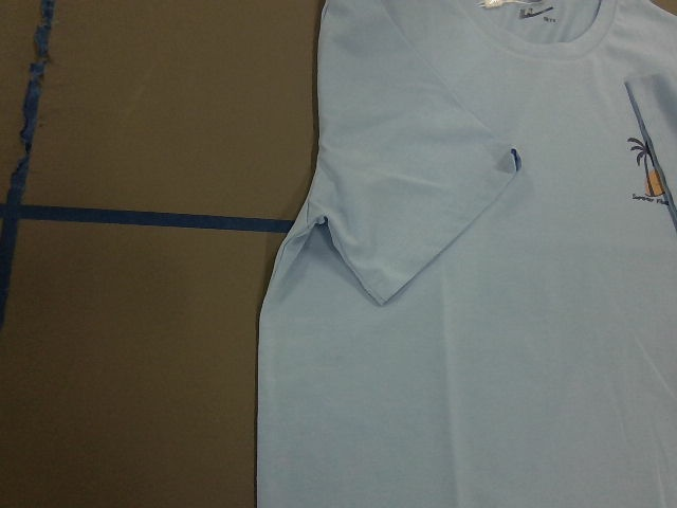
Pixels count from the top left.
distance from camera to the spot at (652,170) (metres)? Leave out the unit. 0.462
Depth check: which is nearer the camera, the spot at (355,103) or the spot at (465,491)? spot at (465,491)
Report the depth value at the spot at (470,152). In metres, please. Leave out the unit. 0.421
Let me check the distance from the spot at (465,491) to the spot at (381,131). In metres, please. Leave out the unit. 0.282
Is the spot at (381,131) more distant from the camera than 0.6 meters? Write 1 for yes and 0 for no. 0
